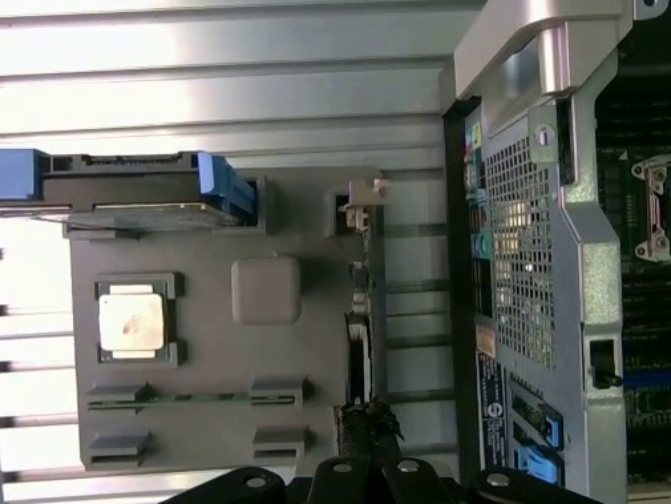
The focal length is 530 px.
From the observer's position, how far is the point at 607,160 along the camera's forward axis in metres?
0.36

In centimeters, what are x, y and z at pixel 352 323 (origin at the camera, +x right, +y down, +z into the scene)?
(1.0, 4.1, 29.8)

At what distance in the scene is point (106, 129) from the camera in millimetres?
373

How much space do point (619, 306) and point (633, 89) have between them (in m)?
0.22

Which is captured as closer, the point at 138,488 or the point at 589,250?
the point at 589,250

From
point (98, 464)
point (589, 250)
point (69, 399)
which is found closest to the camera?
point (589, 250)

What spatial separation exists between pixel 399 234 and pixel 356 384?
12.4 centimetres

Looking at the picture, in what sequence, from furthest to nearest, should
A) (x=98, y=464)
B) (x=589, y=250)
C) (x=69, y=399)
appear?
(x=69, y=399) → (x=98, y=464) → (x=589, y=250)

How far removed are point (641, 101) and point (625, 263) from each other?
112 mm

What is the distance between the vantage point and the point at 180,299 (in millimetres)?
364

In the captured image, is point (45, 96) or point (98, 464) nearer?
point (98, 464)

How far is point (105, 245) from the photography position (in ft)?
1.19

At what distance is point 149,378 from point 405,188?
224mm

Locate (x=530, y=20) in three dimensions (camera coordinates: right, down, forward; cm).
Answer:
(7.9, -9.3, 21.1)

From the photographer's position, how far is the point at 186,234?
1.193ft

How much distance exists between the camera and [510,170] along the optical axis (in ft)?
0.91

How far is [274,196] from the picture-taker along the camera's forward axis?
1.197ft

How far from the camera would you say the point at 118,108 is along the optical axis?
37.3cm

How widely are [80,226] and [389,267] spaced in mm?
202

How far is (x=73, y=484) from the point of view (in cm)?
37.3

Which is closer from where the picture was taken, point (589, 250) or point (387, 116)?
point (589, 250)

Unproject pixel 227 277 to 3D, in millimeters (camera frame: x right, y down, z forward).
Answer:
(-75, 18, 365)

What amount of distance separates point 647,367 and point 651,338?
2.1 centimetres
